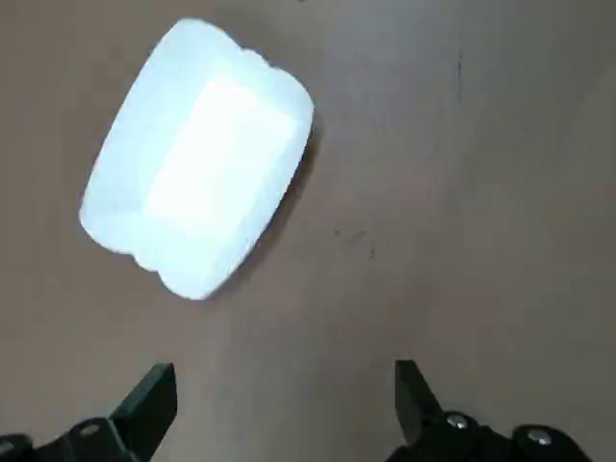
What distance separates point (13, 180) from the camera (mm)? Approximately 285 mm
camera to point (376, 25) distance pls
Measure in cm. Approximately 23.9 cm
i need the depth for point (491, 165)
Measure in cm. Approximately 24.3 cm
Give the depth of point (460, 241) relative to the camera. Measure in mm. Approximately 251 mm
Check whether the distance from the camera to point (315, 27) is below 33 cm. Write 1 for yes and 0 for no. 1
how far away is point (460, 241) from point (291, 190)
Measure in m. Approximately 0.120 m
